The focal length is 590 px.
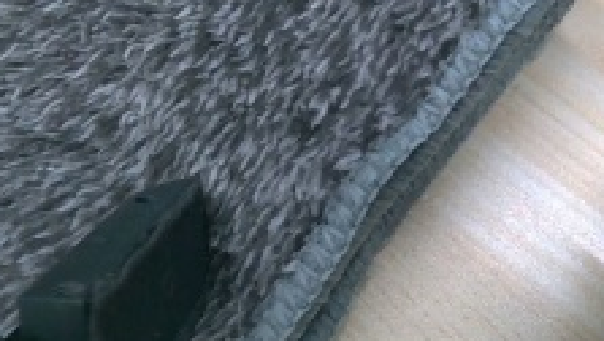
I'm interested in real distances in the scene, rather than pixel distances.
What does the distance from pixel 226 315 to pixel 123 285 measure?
0.02 m

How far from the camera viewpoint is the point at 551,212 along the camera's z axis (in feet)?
0.36

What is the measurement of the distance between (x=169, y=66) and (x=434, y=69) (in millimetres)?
47

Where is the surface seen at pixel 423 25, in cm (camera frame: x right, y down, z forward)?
(2.2, -2.6, 10.4)

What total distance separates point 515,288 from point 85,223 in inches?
2.96

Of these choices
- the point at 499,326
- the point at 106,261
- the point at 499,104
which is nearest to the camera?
the point at 106,261

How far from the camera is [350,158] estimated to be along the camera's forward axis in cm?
10.1

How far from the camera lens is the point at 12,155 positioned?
0.11m

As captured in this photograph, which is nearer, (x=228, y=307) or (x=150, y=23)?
(x=228, y=307)

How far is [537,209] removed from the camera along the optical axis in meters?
0.11

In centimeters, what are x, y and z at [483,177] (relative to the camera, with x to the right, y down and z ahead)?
(3.7, 0.1, 11.6)

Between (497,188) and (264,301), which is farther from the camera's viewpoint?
(497,188)

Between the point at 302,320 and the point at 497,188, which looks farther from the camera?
the point at 497,188

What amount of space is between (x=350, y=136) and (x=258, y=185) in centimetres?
1.8

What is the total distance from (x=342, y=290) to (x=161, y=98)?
4.6cm

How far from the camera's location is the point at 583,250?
106mm

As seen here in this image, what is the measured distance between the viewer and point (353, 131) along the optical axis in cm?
10.3

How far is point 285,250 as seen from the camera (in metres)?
0.09

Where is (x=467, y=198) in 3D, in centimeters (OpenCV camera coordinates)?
(3.3, 0.6, 11.4)

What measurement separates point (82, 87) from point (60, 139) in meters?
0.01

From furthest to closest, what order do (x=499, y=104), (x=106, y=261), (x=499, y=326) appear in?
(x=499, y=104)
(x=499, y=326)
(x=106, y=261)

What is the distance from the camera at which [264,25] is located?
12.0cm

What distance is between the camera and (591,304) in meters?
0.10
